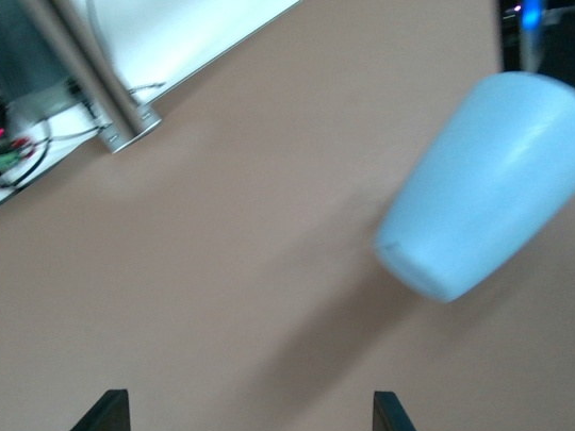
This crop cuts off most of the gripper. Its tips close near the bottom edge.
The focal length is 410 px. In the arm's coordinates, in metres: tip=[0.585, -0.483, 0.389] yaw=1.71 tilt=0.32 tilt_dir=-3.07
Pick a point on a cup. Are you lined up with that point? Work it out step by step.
Cup: at (493, 187)
Where the gripper would land: (265, 374)
Gap right in the image ≈ 0.113 m
Gap up in the image ≈ 0.097 m
Image right, in the arm's axes = (cos(yaw), sin(yaw)) = (cos(1.71), sin(1.71)) = (-0.139, 0.990)
Image up, in the arm's axes = (-sin(yaw), cos(yaw)) = (-0.990, -0.139)
Move = gap right × image right + gap up × image up = 0.113 × (-0.139, 0.990) + 0.097 × (-0.990, -0.139) = (-0.112, 0.098) m
Target = tip + move = (0.585, -0.483) + (-0.112, 0.098) = (0.473, -0.385) m
Length of the move = √((-0.112)² + 0.098²) = 0.149 m
Lined up (within 0.02 m)? 0.149 ≥ 0.02, so no
